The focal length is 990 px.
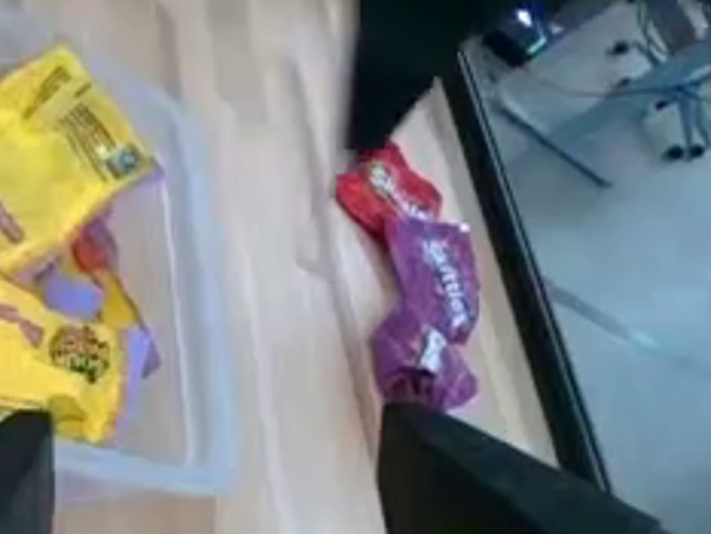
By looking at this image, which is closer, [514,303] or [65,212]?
[65,212]

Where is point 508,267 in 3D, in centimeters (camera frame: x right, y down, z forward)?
(10.4, 0.0, 75.7)

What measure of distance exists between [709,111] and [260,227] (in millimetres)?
4662

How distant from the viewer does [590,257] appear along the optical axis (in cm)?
332.5

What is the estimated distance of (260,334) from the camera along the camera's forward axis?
1.635 ft

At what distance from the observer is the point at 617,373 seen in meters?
3.06

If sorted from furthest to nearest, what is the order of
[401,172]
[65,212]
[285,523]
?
[401,172]
[285,523]
[65,212]

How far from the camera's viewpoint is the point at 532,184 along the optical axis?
328.8 cm

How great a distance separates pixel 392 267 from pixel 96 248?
0.27 meters

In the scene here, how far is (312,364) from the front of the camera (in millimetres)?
521

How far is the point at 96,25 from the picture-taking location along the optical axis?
0.52m

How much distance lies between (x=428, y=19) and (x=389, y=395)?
0.30 meters

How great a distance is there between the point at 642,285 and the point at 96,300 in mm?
3291

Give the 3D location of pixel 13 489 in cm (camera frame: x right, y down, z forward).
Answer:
(-2.7, 1.8, 7.6)

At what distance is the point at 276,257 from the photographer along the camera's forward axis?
21.31 inches

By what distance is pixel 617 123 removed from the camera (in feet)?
13.17

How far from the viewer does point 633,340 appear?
3250mm

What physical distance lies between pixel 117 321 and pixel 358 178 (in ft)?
0.96

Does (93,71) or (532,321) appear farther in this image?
(532,321)

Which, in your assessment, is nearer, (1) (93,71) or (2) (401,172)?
(1) (93,71)

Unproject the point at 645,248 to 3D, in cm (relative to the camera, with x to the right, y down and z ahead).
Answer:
(95.1, -6.1, 367.5)

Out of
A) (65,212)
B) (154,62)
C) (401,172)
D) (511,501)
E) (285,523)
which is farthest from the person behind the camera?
(401,172)

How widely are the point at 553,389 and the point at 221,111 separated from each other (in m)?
0.30
